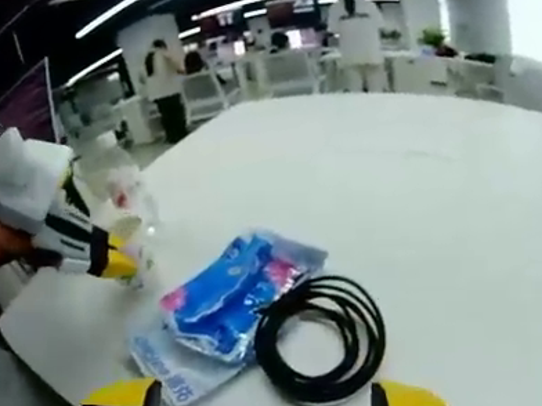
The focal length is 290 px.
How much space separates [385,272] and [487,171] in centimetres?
34.0

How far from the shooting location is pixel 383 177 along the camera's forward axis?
466mm

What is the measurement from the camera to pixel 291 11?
287.7 centimetres

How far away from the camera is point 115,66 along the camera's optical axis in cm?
394.3

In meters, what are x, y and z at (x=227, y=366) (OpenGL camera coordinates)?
(-0.037, -0.139, -0.219)

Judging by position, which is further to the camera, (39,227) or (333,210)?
(333,210)

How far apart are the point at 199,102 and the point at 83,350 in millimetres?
2785

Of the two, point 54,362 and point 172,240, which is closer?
point 54,362

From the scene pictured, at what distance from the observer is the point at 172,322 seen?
0.227 meters

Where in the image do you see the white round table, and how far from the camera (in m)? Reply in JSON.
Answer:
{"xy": [466, 206], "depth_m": 0.361}

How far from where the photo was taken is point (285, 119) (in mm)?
870

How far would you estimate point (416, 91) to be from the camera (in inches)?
108.96

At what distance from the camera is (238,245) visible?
337 mm

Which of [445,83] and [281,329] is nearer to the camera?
[281,329]

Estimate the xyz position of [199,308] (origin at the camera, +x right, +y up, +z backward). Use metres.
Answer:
(-0.065, -0.096, -0.249)

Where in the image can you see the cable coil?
(321,337)

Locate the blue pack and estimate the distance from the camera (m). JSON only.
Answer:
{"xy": [224, 296], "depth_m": 0.257}

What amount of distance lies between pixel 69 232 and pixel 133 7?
16.395 ft

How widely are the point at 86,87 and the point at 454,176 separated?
510.1 cm

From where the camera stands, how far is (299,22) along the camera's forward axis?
2.938 metres
